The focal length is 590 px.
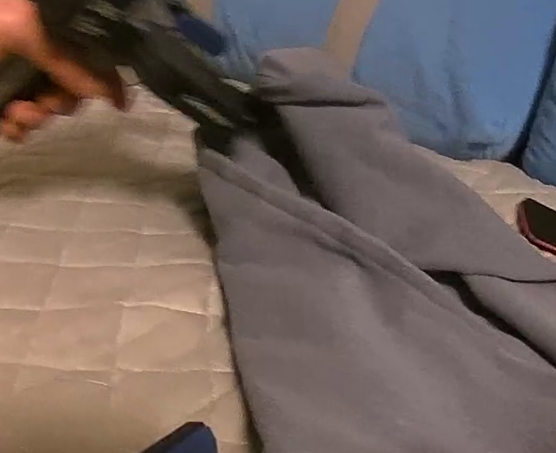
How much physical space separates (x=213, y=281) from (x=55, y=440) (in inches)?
5.35

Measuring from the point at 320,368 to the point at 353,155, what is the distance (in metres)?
0.14

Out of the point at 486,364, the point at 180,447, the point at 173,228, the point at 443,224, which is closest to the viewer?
the point at 180,447

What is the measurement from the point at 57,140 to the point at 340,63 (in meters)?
0.29

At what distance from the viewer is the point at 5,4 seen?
28.2cm

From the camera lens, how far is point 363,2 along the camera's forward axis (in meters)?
0.57

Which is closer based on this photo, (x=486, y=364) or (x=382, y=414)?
(x=382, y=414)

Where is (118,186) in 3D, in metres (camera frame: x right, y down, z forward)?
(-0.120, -0.031, 0.431)

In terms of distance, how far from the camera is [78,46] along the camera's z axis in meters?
0.29

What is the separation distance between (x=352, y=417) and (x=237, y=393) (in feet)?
0.20

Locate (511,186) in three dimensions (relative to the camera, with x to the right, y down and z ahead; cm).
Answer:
(20.4, -3.9, 49.0)

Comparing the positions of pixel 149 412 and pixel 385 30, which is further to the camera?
pixel 385 30

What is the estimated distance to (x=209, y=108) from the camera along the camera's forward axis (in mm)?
327

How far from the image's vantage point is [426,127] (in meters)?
0.56

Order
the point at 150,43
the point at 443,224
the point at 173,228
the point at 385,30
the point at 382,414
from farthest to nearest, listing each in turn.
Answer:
1. the point at 385,30
2. the point at 173,228
3. the point at 443,224
4. the point at 150,43
5. the point at 382,414

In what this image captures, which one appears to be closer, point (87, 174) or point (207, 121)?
point (207, 121)

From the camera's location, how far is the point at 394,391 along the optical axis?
0.23 m

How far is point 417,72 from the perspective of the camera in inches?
21.60

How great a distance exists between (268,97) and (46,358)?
196 millimetres

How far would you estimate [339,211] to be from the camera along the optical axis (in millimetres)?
338

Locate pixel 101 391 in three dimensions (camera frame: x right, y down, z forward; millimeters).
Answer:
(-79, 69, 242)

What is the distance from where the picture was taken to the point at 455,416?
207mm

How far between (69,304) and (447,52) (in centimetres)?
41.2
